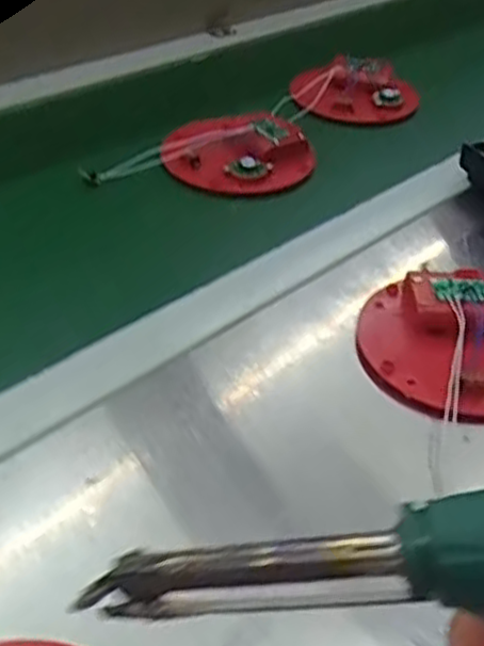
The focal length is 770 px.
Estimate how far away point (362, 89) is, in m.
0.723
